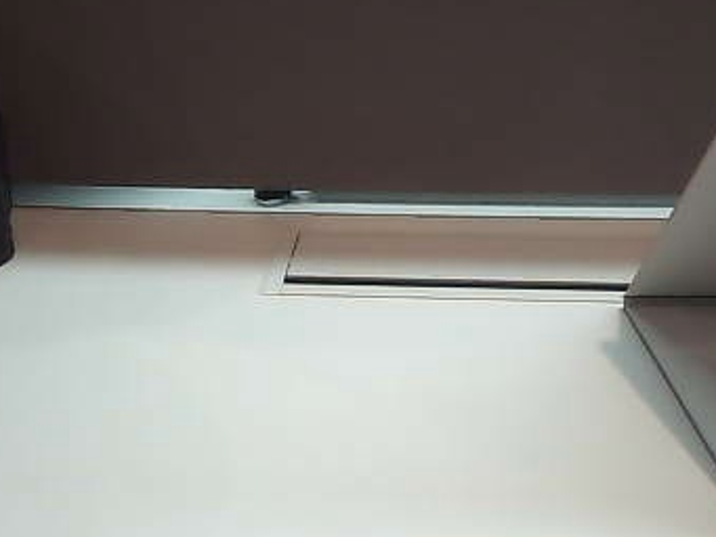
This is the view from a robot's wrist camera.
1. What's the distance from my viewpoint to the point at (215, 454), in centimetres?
41.7 centimetres.
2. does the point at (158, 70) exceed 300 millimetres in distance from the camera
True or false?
True.
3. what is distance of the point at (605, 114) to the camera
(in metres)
0.668 metres.
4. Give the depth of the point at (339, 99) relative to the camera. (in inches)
26.5 inches.
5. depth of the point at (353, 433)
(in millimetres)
434 millimetres.
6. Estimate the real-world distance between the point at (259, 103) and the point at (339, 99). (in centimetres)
5.6 centimetres.
